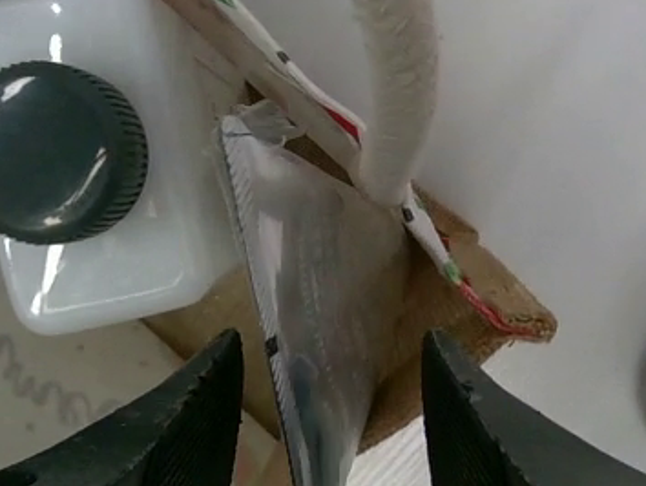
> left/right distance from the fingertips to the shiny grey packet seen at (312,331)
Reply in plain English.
Probably 0.3cm left.
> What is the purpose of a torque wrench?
A torque wrench is used to tighten a fastener to a specified torque.
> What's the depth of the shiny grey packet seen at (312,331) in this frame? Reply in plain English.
The shiny grey packet seen at (312,331) sits about 13.7cm away.
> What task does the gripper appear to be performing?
Reaching for a plastic packet
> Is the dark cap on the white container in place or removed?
In place
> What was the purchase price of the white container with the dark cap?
The photo cannot show its price
